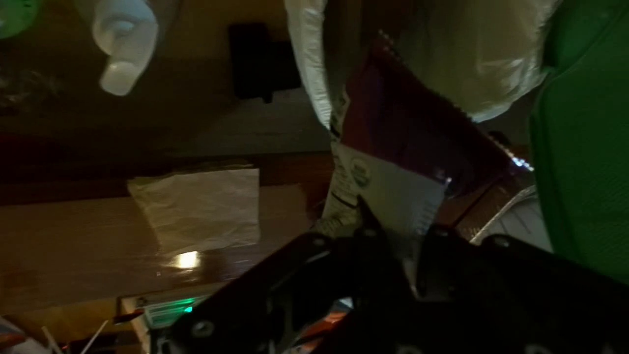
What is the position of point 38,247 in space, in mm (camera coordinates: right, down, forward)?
(-329, 82, 426)

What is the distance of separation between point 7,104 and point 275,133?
0.333m

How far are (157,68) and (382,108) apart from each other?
0.397 meters

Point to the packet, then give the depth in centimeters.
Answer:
(417, 132), 15.0 centimeters

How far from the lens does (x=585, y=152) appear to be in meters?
0.273

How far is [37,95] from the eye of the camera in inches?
16.61

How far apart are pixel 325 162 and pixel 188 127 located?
21.4cm

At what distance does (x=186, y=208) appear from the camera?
42.8cm

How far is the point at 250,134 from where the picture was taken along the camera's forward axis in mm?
581

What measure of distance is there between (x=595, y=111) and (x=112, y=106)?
523 mm

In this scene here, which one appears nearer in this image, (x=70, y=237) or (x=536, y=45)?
(x=536, y=45)

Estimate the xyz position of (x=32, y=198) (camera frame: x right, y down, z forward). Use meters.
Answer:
(-0.287, 0.020, 0.364)

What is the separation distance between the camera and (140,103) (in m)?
0.486

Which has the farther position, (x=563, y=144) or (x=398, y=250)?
(x=563, y=144)

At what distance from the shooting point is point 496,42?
29.6cm

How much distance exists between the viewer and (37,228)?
15.71 inches

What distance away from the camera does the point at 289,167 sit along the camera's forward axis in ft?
1.577
